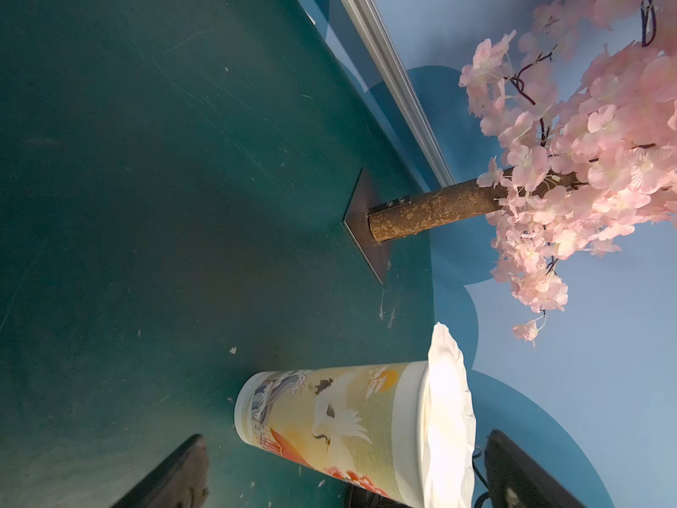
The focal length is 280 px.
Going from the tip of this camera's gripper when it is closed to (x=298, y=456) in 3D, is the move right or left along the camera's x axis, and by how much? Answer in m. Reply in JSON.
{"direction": "left", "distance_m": 0.031}

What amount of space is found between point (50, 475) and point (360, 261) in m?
0.361

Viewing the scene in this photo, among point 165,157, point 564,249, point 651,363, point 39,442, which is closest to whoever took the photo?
point 39,442

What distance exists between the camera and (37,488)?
0.480 ft

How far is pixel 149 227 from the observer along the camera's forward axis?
0.686ft

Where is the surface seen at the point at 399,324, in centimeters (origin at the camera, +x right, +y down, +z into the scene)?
(11.8, 12.9, 53.4)

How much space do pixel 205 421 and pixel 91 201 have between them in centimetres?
16.4

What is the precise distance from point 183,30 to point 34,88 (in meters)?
0.129

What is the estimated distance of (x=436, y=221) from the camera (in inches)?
17.00

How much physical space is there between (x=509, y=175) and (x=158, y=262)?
1.279ft

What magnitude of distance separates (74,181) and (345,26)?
0.415 meters

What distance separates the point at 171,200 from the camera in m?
0.224

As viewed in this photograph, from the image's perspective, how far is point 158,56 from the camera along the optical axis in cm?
23.5

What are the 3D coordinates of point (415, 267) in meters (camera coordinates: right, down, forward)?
(0.179, 0.031, 0.646)

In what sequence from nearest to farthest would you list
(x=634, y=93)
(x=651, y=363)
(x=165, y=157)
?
(x=165, y=157), (x=634, y=93), (x=651, y=363)

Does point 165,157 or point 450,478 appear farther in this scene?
point 165,157

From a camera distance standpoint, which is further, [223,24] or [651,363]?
[651,363]

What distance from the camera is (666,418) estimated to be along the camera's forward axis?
19.13 inches

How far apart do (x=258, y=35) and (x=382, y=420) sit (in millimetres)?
379

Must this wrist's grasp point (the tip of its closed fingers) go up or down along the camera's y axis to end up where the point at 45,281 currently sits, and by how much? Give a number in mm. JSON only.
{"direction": "up", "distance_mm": 40}

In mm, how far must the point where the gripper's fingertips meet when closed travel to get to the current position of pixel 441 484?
97

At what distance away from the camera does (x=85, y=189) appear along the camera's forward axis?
183mm

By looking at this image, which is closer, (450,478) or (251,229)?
(450,478)

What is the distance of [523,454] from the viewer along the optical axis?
75mm

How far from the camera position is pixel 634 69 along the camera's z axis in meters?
0.266

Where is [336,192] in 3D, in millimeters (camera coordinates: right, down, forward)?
(-3, -81, 414)

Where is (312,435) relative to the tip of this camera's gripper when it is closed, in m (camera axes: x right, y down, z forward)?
(-0.020, 0.058, 0.090)
